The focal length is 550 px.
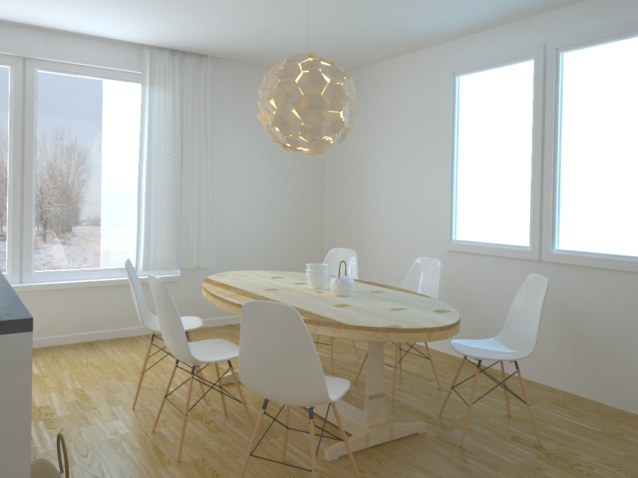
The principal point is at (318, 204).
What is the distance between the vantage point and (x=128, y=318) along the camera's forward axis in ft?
16.8

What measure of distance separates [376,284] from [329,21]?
206 centimetres

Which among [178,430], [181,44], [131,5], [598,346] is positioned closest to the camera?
[178,430]

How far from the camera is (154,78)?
5.18 metres

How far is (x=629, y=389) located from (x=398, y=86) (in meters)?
3.18

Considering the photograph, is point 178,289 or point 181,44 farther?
point 178,289

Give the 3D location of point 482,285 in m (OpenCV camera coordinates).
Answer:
(1.32, 0.66, 4.46)

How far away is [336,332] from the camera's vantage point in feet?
8.55

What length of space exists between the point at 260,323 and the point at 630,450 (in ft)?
7.23

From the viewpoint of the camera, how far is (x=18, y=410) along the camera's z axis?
5.20 ft

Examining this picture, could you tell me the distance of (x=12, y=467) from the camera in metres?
1.58

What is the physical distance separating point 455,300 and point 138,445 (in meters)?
2.81

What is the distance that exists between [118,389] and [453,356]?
2669mm

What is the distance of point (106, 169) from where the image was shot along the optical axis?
507 cm

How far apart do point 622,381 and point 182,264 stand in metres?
3.75

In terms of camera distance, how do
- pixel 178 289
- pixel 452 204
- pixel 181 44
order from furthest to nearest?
pixel 178 289
pixel 181 44
pixel 452 204

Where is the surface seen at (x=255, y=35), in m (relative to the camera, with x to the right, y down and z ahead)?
(-0.55, -1.44, 4.72)

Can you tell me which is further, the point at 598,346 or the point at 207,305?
the point at 207,305

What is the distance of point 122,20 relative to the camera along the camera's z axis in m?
4.39

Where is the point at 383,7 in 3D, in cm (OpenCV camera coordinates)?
(46, -142, 398)

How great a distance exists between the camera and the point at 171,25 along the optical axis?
4.48 m

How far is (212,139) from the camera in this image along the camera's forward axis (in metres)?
5.48

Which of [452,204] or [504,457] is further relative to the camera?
[452,204]
